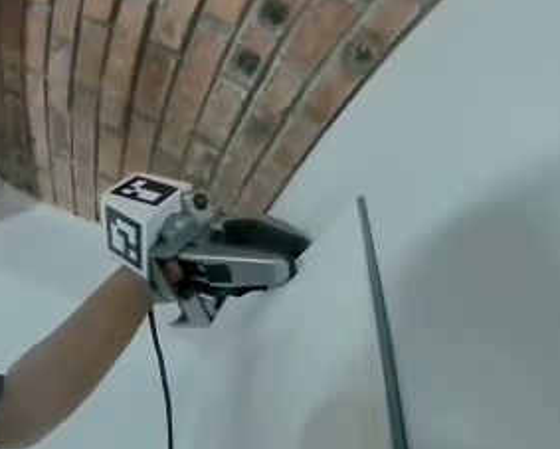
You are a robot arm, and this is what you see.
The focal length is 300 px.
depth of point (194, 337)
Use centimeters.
69.8 centimeters
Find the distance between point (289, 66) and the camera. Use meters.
0.425 meters
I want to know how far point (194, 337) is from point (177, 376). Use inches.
4.1 inches
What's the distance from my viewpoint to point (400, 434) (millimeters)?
95 millimeters
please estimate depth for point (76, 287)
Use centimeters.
65.2 centimeters
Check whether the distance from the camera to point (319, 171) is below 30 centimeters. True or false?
False
